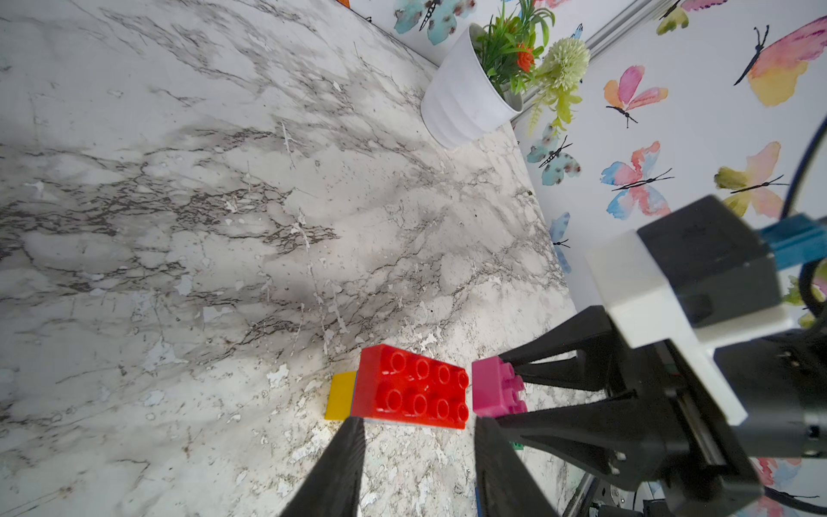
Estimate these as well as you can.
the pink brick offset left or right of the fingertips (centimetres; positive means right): 4
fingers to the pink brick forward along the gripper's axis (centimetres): 5
